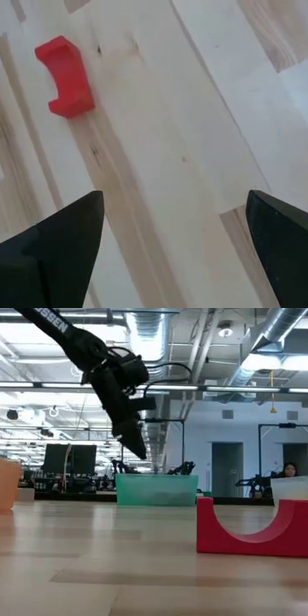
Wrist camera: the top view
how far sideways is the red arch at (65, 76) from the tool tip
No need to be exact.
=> Left by 9 cm.
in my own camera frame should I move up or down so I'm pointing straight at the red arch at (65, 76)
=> Up.
